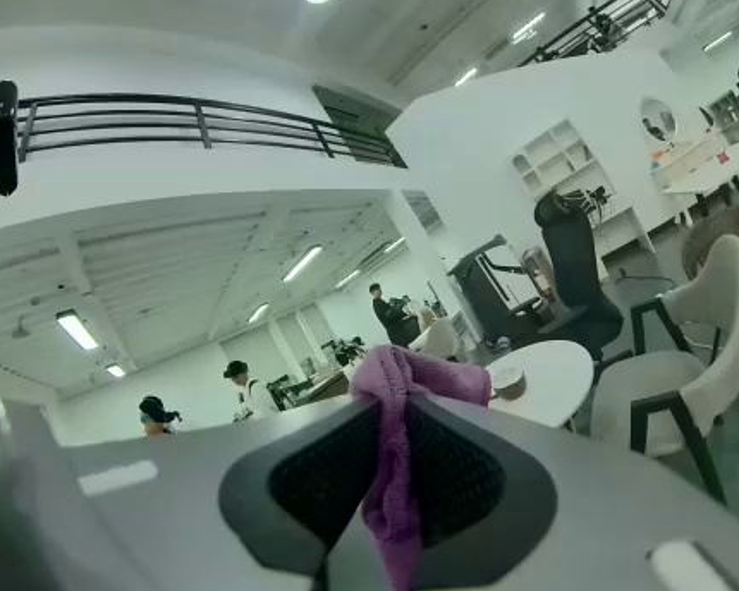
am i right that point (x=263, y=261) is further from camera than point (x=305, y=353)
No
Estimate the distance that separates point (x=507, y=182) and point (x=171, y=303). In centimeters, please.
507 centimeters
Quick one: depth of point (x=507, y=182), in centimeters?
313 centimeters
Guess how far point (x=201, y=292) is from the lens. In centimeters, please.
365 centimeters
